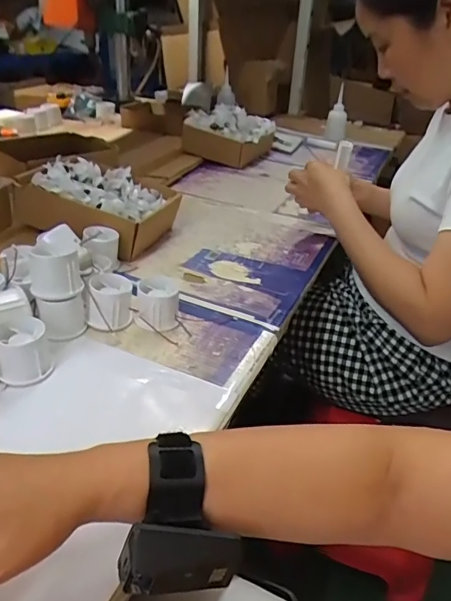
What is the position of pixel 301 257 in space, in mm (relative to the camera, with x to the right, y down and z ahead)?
(128, -72, 798)

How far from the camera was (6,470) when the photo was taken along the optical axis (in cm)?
27.5

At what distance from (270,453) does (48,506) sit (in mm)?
138

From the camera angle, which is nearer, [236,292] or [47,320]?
[47,320]

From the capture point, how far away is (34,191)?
0.713m

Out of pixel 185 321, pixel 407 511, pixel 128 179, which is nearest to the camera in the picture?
pixel 407 511

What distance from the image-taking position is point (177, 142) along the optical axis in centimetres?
124.6

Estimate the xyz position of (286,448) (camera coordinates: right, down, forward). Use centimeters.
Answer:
(4.1, 9.8, 31.7)

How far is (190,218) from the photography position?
2.807 ft

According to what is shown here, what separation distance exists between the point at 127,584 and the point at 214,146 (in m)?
1.057

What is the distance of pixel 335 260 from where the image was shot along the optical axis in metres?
0.933

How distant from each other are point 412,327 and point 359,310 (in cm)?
16.7

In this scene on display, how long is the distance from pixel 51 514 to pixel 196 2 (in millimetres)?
1834

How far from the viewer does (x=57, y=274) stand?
526 millimetres

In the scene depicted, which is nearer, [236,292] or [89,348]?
[89,348]

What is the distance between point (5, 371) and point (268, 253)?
18.20 inches

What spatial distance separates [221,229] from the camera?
850mm

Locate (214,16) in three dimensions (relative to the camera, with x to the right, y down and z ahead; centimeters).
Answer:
(-3.9, -104.1, 174.5)

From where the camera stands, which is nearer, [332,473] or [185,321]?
[332,473]

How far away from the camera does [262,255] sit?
799 millimetres

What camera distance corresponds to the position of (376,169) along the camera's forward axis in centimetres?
129.3

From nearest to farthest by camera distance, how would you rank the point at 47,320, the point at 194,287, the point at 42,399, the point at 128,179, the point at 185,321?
1. the point at 42,399
2. the point at 47,320
3. the point at 185,321
4. the point at 194,287
5. the point at 128,179

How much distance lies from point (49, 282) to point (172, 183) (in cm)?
58.8
